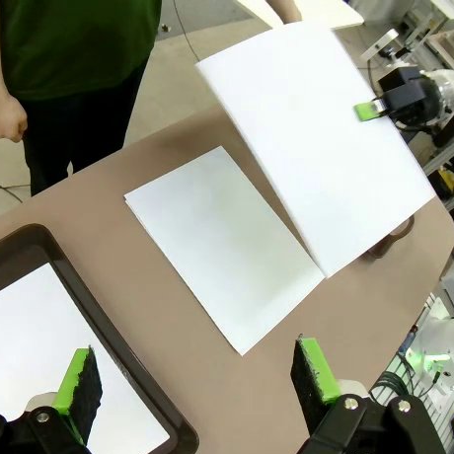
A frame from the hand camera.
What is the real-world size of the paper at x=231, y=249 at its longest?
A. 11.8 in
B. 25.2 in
A.
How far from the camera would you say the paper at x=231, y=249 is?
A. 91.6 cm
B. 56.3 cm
B.
